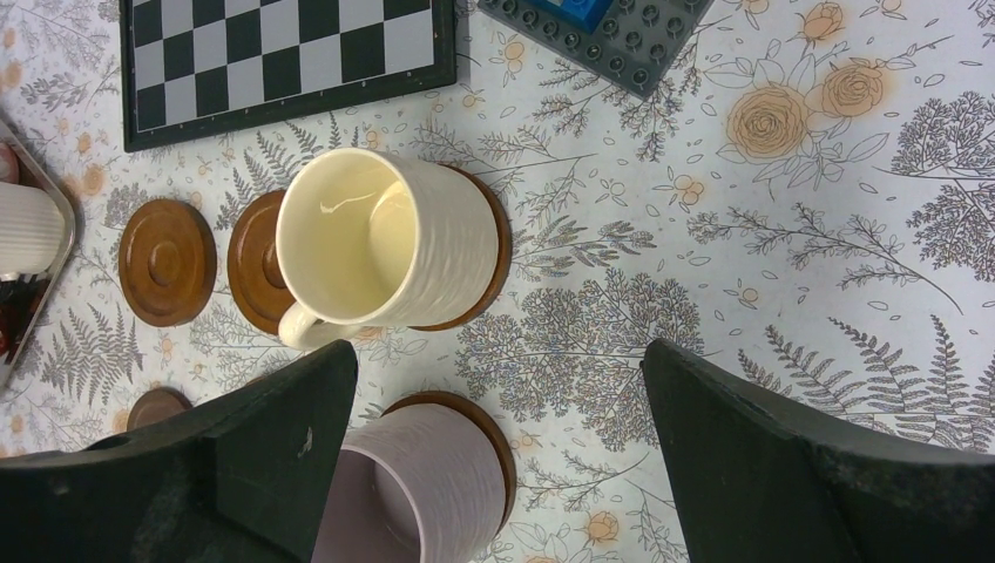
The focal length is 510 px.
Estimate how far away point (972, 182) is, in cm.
23.8
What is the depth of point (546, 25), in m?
0.308
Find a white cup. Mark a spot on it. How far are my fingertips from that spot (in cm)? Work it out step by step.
Where the fingertips would meet: at (499, 349), depth ≈ 14.9 cm
White cup: at (385, 222), depth ≈ 32.9 cm
Ahead = object depth - fingertip depth = 32.9 - 14.9 = 18.0 cm
Right of the fingertips ≈ -7.5 cm
Down from the fingertips ≈ -6.0 cm
Distance = √(ahead² + right² + down²) = √(18.0² + (-7.5)² + (-6.0)²) = 20.4 cm
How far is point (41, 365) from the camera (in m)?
0.511
